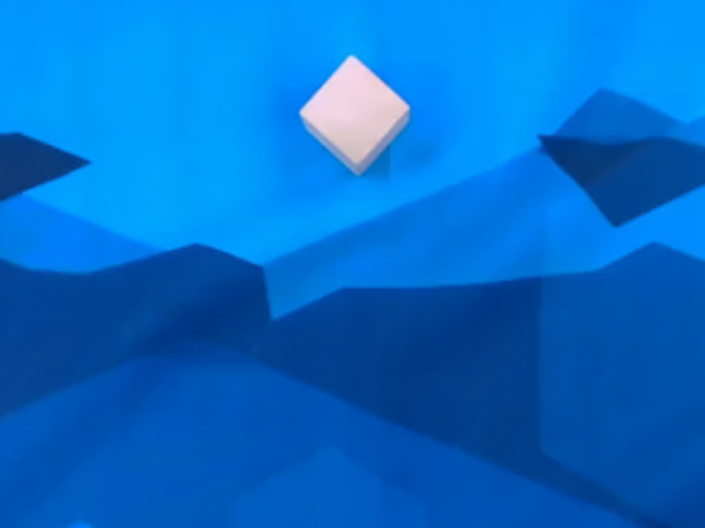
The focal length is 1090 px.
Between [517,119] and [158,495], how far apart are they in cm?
21.1

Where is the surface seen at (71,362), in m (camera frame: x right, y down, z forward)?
(-0.114, 0.040, 0.449)

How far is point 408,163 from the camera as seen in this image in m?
0.448

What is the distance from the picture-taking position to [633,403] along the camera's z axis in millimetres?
439

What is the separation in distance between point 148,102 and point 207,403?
0.124 meters

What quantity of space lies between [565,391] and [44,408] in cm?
21.2

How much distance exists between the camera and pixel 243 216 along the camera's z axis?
449 mm

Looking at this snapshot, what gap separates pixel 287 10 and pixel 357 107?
59 millimetres

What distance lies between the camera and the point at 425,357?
444 mm

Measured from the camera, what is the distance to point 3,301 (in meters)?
0.451

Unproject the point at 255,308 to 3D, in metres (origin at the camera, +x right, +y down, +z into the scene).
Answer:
(-0.039, 0.018, 0.447)

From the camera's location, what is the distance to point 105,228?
1.479ft

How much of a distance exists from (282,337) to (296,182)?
0.208 feet

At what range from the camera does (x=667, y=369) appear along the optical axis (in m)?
0.440

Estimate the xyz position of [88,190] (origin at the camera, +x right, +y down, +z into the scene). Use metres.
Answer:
(-0.106, -0.029, 0.452)

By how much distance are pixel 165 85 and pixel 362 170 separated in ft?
0.287

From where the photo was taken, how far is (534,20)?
1.476 feet

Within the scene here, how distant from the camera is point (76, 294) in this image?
45.0 centimetres
